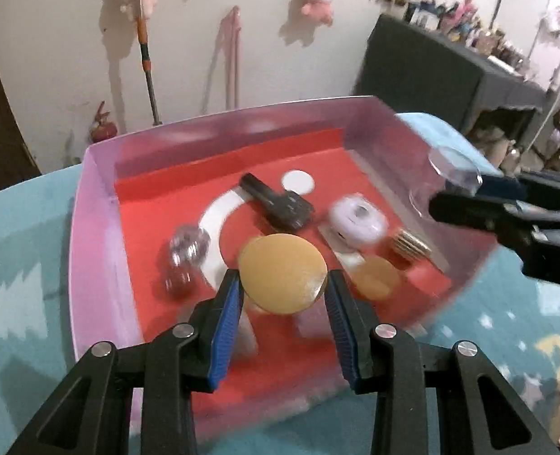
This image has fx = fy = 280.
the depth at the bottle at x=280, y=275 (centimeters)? Estimated at 11.7 cm.
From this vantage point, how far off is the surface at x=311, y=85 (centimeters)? About 134.0 cm.
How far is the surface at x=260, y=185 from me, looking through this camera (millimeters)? About 256 mm from the camera.
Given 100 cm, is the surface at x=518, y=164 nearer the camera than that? Nope.
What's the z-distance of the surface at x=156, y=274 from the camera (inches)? Around 8.2 in.
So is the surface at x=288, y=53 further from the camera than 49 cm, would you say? Yep.
